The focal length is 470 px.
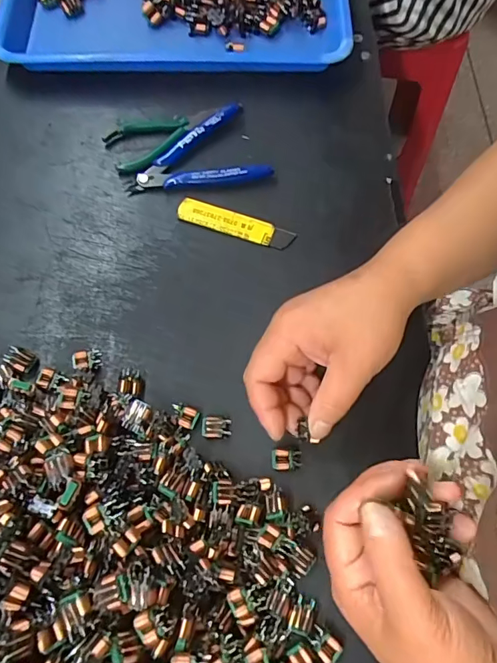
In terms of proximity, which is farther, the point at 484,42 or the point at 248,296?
the point at 484,42

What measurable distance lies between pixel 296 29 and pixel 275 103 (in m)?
0.092

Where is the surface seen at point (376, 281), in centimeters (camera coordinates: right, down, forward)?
(7.6, -3.0, 27.9)

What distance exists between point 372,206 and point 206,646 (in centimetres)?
33.5

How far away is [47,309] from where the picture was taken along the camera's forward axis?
36.0 cm

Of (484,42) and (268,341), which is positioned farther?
(484,42)

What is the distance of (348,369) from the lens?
0.276 m

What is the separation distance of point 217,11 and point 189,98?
9.1 centimetres

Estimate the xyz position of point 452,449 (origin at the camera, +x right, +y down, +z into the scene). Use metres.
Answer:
(0.117, 0.067, 0.268)

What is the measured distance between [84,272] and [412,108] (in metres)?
0.790

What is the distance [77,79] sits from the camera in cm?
43.9

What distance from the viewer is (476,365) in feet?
0.813

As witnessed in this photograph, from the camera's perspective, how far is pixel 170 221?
0.388m

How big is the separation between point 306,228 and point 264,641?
0.959 ft

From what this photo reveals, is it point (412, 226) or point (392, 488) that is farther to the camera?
point (412, 226)

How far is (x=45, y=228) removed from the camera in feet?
1.265

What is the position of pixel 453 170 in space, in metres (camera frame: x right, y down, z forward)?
(0.543, -0.426, 1.244)

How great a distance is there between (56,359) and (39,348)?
1.6 cm

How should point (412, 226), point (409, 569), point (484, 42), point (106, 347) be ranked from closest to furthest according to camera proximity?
1. point (409, 569)
2. point (412, 226)
3. point (106, 347)
4. point (484, 42)

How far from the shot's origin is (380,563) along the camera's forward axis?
0.205 metres

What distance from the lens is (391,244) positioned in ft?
0.976

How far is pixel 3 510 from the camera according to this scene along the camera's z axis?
25.2cm

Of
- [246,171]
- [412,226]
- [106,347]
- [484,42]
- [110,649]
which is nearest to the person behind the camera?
[110,649]
